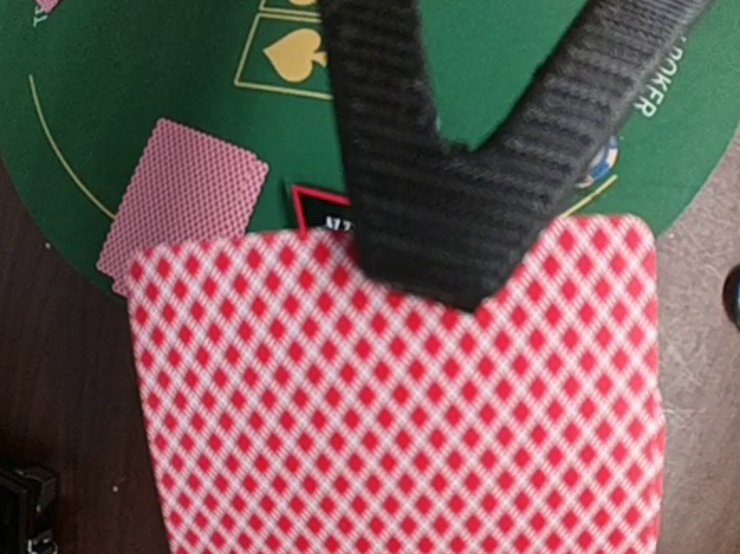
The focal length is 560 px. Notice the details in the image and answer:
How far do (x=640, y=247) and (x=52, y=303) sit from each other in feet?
1.035

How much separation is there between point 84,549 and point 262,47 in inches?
12.00

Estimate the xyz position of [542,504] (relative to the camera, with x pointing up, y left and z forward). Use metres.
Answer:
(-0.027, -0.020, 0.061)

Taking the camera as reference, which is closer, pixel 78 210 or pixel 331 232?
pixel 331 232

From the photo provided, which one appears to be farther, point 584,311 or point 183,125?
point 183,125

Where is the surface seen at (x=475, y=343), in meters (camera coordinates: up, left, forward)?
(-0.007, -0.012, 0.062)

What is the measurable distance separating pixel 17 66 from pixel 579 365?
377mm

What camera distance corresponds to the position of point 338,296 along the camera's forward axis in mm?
63

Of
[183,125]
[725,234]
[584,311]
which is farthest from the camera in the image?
[183,125]

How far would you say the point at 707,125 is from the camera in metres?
0.250

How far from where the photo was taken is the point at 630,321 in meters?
0.060

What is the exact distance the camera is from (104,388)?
28.5cm

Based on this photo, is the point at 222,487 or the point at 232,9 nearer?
the point at 222,487

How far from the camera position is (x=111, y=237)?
0.285 meters

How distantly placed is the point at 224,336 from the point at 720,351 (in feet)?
0.879

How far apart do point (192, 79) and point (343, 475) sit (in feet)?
0.892

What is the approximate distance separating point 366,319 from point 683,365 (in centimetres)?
24.6

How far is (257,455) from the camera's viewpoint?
0.066 meters

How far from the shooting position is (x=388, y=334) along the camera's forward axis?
0.206ft

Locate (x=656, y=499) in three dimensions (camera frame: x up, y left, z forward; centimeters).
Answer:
(-2.7, -3.5, 5.9)

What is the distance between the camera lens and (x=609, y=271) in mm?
60

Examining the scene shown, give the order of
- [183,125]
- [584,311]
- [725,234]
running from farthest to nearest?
[183,125]
[725,234]
[584,311]

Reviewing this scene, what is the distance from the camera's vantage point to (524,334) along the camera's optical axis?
2.41 inches
